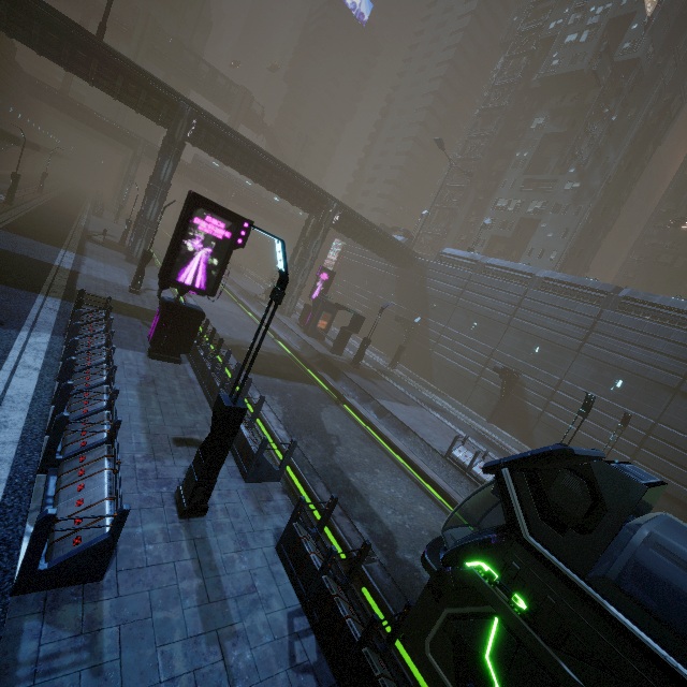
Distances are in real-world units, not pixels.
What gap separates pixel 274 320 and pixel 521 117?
49.6 meters

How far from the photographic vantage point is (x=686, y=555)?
62.0ft

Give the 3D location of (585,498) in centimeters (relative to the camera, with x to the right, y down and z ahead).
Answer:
(347, 222, 492)

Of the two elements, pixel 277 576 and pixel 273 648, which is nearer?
pixel 273 648

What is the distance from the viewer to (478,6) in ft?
211

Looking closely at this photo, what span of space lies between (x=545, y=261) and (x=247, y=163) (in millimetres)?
37405

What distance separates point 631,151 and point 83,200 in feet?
258

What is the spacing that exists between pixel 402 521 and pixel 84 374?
10.7 metres

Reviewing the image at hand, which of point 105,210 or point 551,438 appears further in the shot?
point 105,210

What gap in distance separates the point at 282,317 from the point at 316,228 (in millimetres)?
9167

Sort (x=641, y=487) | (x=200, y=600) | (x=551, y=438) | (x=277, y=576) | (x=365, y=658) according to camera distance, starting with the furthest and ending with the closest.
1. (x=551, y=438)
2. (x=277, y=576)
3. (x=200, y=600)
4. (x=365, y=658)
5. (x=641, y=487)

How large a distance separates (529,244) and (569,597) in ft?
163

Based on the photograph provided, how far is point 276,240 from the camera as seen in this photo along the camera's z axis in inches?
234

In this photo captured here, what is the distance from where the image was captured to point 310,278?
57.4 metres

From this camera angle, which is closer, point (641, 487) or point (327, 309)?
point (641, 487)

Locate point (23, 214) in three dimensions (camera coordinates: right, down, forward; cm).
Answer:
(-2395, -967, 2567)

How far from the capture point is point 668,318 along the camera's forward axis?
23.2m

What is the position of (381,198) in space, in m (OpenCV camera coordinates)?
(8.02, -30.59, 72.25)

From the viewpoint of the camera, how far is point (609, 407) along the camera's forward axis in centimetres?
2405

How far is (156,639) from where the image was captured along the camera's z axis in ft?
15.4

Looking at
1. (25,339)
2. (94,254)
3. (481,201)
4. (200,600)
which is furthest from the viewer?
(481,201)

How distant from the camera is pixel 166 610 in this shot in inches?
200

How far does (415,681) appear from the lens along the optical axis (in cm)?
667
